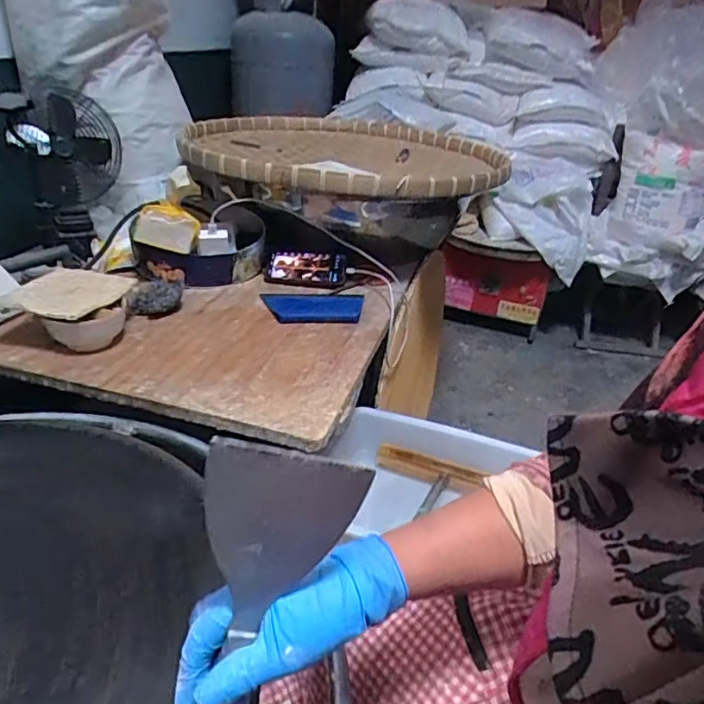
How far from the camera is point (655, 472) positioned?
0.677ft

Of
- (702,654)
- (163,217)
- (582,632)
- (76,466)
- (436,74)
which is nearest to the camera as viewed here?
(702,654)

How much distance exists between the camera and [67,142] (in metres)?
1.188

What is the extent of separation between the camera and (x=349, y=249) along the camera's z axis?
111.0cm

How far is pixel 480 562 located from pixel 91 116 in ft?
4.313

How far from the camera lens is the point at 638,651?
175mm

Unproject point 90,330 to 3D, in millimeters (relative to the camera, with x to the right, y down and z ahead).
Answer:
(-382, -31, 822)

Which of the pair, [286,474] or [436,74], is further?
[436,74]

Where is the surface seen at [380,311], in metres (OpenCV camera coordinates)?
(0.052, -0.072, 1.013)

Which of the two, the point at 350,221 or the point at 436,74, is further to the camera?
the point at 436,74

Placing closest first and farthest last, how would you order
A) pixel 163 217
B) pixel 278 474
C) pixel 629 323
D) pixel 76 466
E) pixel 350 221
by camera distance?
pixel 278 474 < pixel 76 466 < pixel 163 217 < pixel 350 221 < pixel 629 323

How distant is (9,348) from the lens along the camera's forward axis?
33.17 inches

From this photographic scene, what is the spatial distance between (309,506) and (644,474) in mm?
195

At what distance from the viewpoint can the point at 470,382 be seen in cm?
187.8

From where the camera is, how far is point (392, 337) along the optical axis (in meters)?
1.069

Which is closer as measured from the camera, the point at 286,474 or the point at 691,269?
the point at 286,474

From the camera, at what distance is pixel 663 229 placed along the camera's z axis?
5.952 feet

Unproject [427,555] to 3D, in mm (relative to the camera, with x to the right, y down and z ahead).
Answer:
(53, 144, 399)

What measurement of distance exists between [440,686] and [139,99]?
50.51 inches

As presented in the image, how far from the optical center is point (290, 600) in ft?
1.184

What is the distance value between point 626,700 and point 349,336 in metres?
0.790

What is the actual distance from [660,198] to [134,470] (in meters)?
1.801

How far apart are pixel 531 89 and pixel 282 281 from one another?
1.200 metres
